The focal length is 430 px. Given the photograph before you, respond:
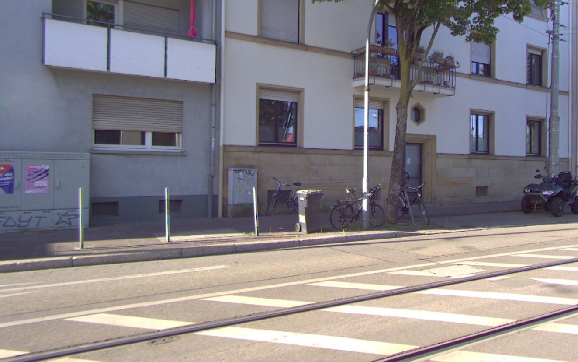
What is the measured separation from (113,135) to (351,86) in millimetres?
7450

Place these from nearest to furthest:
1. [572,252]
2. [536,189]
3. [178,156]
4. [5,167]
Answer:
1. [572,252]
2. [5,167]
3. [178,156]
4. [536,189]

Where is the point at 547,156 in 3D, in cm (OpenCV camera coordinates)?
(1019, -92, 1648)

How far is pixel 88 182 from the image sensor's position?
10.6m

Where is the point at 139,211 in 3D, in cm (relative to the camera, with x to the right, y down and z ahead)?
(-377, 73, 1112)

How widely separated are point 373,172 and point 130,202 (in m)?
7.79

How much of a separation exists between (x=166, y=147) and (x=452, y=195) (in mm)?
11021

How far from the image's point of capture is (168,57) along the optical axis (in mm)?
10932

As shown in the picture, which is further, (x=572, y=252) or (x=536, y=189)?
(x=536, y=189)

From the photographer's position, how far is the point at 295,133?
43.8 ft

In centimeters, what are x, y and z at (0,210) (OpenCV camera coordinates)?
(-602, 58, 934)

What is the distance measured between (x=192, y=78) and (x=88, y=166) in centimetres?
336

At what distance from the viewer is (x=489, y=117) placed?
1755 cm

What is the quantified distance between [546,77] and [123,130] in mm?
18443

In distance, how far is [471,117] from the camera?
17894 mm

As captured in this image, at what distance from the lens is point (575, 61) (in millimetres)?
20224

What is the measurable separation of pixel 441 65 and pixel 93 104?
11.7 meters

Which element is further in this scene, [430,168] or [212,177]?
[430,168]

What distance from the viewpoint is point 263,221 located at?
10.7 metres

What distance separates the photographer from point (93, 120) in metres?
10.7

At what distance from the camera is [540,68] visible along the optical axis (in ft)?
63.2

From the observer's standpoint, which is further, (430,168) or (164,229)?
(430,168)

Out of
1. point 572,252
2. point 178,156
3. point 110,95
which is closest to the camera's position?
point 572,252
